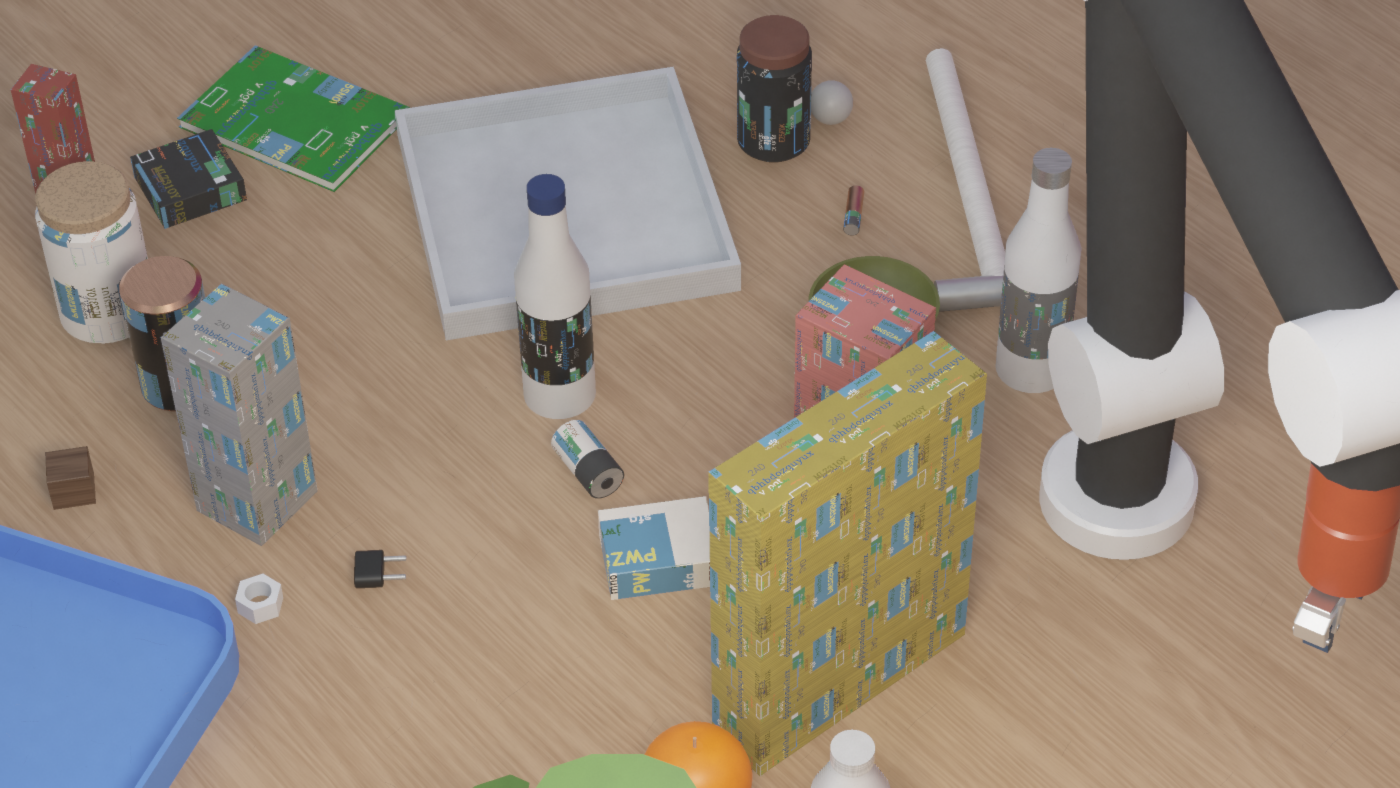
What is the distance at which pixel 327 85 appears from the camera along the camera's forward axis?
2681 millimetres

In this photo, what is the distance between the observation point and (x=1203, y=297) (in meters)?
2.49

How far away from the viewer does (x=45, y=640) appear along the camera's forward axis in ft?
7.38

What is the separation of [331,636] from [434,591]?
8.8cm

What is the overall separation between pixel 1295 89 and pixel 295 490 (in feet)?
3.29

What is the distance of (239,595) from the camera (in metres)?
2.26

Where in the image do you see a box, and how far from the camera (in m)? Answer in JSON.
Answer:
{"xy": [656, 547], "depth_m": 2.268}

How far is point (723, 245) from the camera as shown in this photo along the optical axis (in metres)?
2.51

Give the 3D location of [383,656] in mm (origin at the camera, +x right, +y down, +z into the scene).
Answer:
(-242, 201, 2237)

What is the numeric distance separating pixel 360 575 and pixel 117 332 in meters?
0.35

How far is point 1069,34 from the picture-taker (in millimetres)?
2736

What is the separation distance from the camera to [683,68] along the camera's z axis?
106.67 inches

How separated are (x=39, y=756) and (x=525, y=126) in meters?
0.78

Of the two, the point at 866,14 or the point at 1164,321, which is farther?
the point at 866,14

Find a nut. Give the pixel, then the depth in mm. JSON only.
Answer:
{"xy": [259, 589], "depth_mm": 2275}

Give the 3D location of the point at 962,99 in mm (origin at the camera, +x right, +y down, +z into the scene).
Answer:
(237, -266, 2643)

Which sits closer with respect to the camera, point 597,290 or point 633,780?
point 633,780

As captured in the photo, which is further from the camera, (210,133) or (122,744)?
(210,133)

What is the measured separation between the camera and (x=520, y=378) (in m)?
2.44
